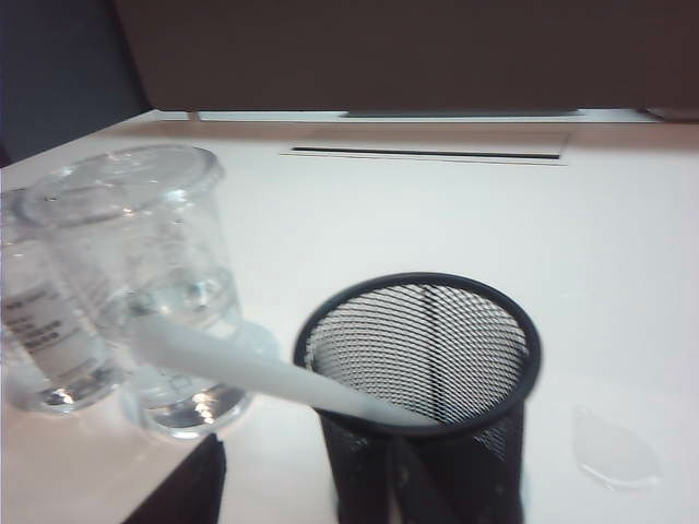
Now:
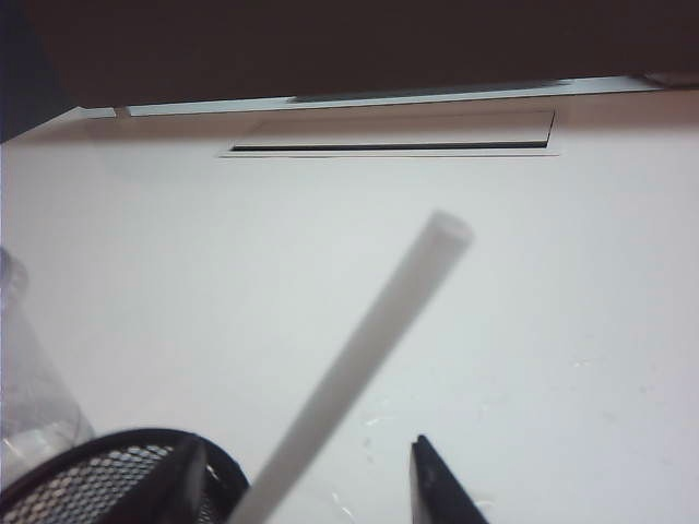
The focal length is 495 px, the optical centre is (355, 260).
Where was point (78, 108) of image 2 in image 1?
[154, 111]
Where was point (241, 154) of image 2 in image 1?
[300, 153]
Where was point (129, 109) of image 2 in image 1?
[200, 114]
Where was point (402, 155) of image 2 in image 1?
[437, 159]
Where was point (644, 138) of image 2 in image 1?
[640, 156]
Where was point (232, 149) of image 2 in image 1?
[292, 148]
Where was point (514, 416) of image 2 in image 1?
hidden
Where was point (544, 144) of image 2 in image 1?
[557, 156]
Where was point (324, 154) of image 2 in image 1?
[372, 155]
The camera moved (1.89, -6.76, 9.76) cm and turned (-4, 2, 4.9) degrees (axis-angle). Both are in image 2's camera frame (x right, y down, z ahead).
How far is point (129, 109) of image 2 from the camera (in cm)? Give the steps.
In image 1: (200, 114)
Lens distortion: small
With the camera's turn undone = (200, 114) rotated by (4, -2, -4.9) degrees = (163, 89)
Disparity in x = 163 − 129 = 34 px
Pixels from centre = 163 − 355 = -192 px
Depth = (focal length × move right − pixels from centre × move ahead) ÷ disparity = (495 × 1.89 − (-192) × 9.76) ÷ 34 = (935.55 − (-1873.92)) ÷ 34 = 2809.47 ÷ 34 = 82.6 cm
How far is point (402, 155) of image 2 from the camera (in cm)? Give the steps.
In image 1: (437, 159)
Lens distortion: small
With the camera's turn undone = (437, 159) rotated by (4, -2, -4.9) degrees = (410, 117)
Disparity in y = 117 − 155 = -38 px
Pixels from centre = 117 − 260 = -143 px
Depth = (focal length × move down − pixels from centre × move ahead) ÷ disparity = (495 × (-6.76) − (-143) × 9.76) ÷ (-38) = (-3346.2 − (-1395.68)) ÷ (-38) = -1950.52 ÷ (-38) = 51.3 cm
